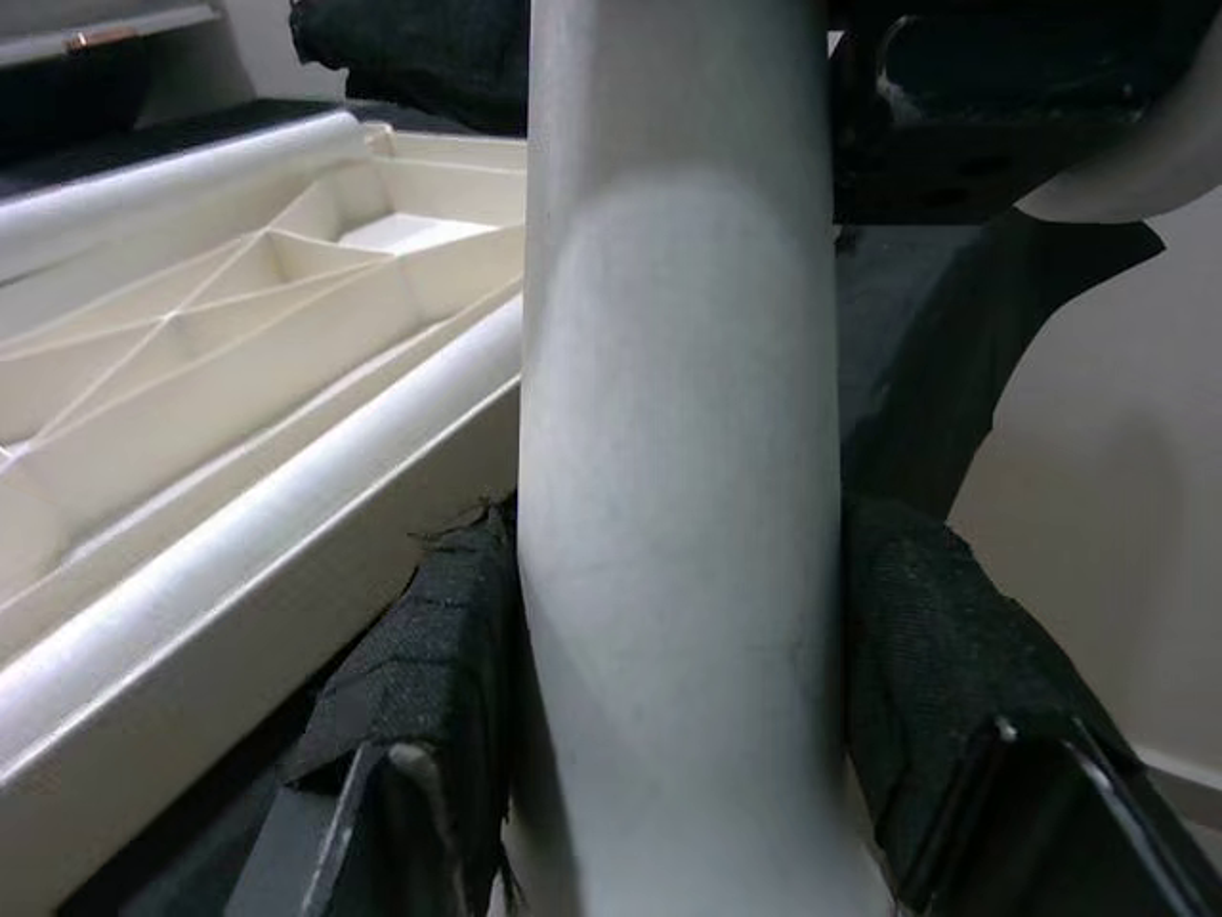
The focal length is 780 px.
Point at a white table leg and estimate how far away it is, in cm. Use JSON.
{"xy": [676, 497], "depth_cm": 7.7}
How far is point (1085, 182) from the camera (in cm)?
10.0
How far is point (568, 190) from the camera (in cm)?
8.4
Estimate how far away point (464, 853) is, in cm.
6.5
